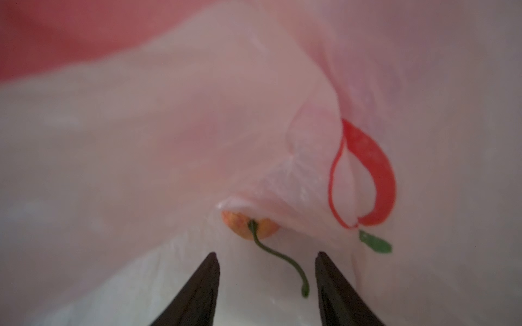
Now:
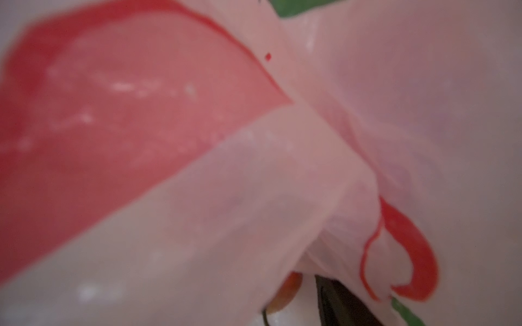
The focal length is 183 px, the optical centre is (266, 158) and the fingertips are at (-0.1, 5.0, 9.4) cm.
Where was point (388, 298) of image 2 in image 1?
[355, 227]
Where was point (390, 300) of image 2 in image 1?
[358, 232]
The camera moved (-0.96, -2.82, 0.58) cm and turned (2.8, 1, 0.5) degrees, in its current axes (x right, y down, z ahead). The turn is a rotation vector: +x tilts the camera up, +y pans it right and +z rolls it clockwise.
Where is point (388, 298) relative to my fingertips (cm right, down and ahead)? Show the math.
Match in image 1: (355, 227)
Lens distortion: small
Without the rotation = (355, 227) rotated by (-2.8, -1, -0.5) degrees = (353, 236)
Parallax in y = 236 - 298 = -62 px
Pixels from centre = 236 - 158 = 78 px
Depth = (focal length * move down - pixels from centre * move ahead) / parallax = (183 * (-2.82) - 78 * 0.58) / (-62) = (-516.06 - 45.24) / (-62) = -561.3 / (-62) = 9.1 cm
Right of the camera: about 6.0 cm
Down from the camera: about 6.5 cm
Offset = (right, down, depth) - fingertips = (6.0, 6.5, 9.1) - (-0.1, 5.0, 9.4) = (6.1, 1.5, -0.3) cm
Between the fingers? no
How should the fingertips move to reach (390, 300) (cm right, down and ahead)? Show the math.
Match in image 1: (358, 232)
Lens distortion: small
Without the rotation = (358, 232) rotated by (-2.8, -1, -0.5) degrees = (357, 241)
Parallax in y = 241 - 300 = -59 px
Pixels from centre = 241 - 158 = 83 px
Depth = (focal length * move down - pixels from centre * move ahead) / parallax = (183 * (-2.82) - 83 * 0.58) / (-59) = (-516.06 - 48.14) / (-59) = -564.2 / (-59) = 9.6 cm
Right of the camera: about 6.4 cm
Down from the camera: about 7.0 cm
Offset = (right, down, depth) - fingertips = (6.4, 7.0, 9.6) - (-0.1, 5.0, 9.4) = (6.5, 2.0, 0.2) cm
Between the fingers? no
